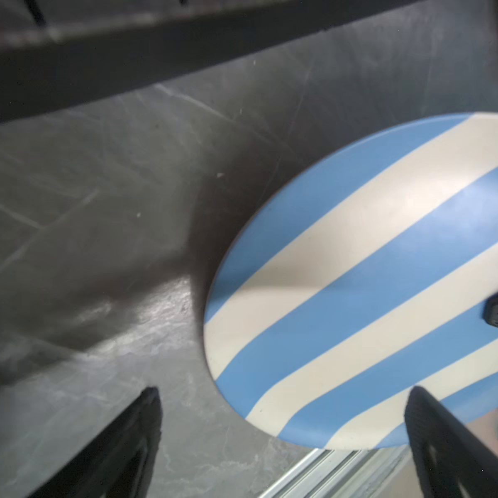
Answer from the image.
Query: Would a gripper entering from the right border of the photo reach the blue-striped plate seen at (460, 204) sooner than one entering from the left border?
Result: Yes.
Query: Pushing the blue-striped plate seen at (460, 204) leftward: does that bring it nearer the image centre?
Result: Yes.
